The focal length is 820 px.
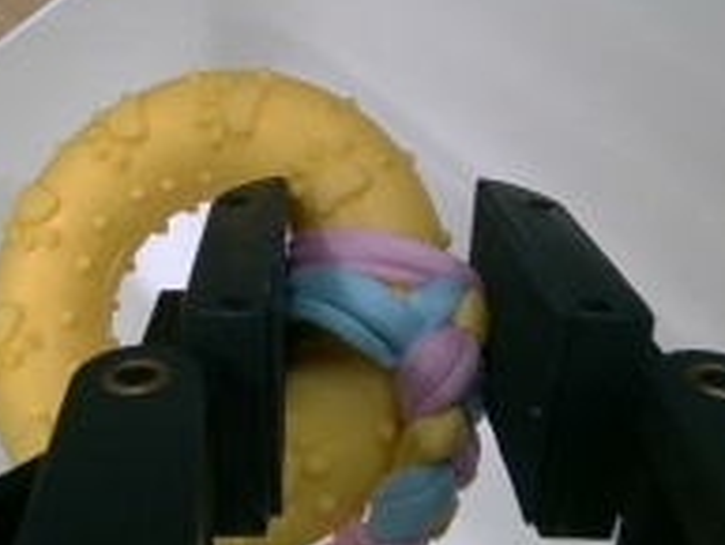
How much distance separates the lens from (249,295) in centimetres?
7.6

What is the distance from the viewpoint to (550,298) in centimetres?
7.8

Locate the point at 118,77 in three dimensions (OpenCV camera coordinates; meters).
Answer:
(-0.083, -0.066, 0.268)

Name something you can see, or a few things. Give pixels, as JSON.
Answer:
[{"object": "ring toy", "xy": [140, 238]}]

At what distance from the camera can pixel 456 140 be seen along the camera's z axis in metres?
0.291

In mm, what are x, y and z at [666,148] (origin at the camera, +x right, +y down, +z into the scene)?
(81, -34, 222)

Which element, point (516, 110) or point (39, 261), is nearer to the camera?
point (39, 261)

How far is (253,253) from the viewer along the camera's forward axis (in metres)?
0.083

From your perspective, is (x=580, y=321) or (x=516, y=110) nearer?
(x=580, y=321)

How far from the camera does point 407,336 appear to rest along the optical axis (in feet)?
0.299

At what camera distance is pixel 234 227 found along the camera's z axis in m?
0.089

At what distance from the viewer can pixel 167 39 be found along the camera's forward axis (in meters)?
0.275

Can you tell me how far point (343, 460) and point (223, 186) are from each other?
38 mm

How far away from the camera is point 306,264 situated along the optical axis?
94mm

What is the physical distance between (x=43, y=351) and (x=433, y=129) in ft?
0.714

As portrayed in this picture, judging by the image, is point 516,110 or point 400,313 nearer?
point 400,313
